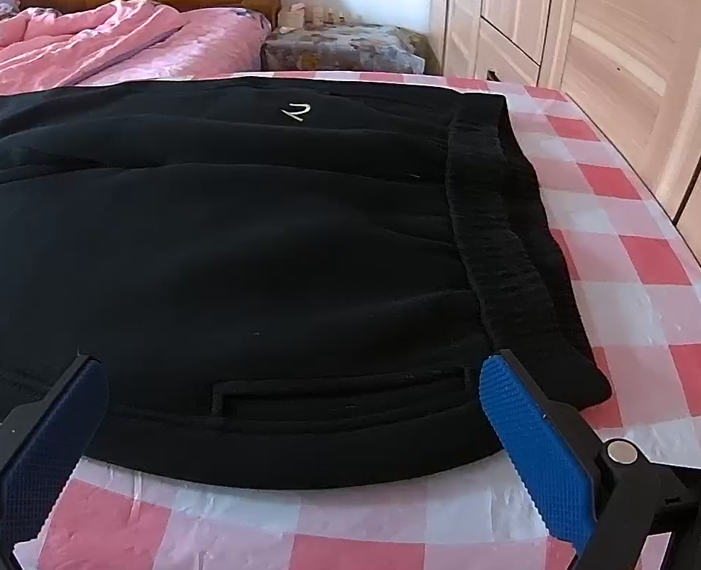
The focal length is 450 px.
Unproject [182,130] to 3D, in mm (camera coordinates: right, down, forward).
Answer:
(-143, -132, 348)

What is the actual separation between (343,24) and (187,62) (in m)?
0.89

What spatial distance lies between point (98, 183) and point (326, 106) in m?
0.23

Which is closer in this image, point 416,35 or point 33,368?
point 33,368

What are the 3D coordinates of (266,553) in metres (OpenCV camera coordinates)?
(-0.032, 0.119, 0.169)

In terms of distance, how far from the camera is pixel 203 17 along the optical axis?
1267 millimetres

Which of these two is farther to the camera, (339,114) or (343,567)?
(339,114)

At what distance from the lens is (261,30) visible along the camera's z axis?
1.37 metres

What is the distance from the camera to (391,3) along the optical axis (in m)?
1.57

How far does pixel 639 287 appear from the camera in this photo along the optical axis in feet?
0.93

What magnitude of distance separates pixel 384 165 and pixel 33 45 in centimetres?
139.4

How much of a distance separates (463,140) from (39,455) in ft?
1.21

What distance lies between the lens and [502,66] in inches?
31.72

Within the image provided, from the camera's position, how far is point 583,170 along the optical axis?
393 mm

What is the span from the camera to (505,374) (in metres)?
0.11

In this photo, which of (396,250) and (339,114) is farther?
(339,114)

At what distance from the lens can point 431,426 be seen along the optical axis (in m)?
0.20

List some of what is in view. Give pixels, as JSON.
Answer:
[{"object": "wardrobe", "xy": [655, 7]}]
